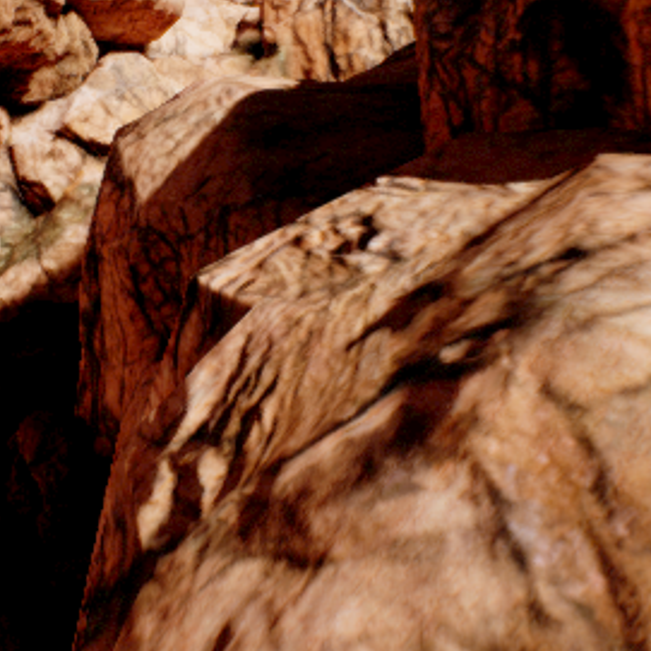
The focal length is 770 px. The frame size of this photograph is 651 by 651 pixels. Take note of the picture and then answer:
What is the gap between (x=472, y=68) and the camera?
1195 centimetres

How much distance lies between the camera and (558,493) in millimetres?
5175

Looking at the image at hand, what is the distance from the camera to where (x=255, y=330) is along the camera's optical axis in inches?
333

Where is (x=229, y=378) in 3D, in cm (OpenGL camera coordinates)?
(-102, -50, -810)

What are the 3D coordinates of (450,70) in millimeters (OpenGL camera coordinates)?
(2077, 4324, -13002)

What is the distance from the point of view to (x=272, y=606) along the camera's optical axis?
216 inches

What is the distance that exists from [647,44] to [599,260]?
14.4ft

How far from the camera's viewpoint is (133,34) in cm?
4163

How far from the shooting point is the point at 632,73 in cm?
978

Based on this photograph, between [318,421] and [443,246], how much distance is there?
3.00 m

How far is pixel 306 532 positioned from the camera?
582 cm

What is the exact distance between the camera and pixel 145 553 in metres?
6.71

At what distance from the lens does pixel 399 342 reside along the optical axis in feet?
23.4

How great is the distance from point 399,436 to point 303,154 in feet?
41.9

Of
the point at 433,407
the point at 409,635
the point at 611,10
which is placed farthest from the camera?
the point at 611,10

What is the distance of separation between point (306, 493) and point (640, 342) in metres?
2.51

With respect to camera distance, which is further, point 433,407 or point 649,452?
point 433,407

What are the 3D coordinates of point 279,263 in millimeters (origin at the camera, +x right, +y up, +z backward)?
(-594, 807, -9642)

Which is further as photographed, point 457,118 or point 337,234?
point 457,118

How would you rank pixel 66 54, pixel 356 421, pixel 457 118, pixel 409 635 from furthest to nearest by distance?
pixel 66 54
pixel 457 118
pixel 356 421
pixel 409 635

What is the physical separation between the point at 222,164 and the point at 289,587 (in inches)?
542

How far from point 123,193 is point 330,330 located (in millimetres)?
13520

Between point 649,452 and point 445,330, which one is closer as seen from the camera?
point 649,452
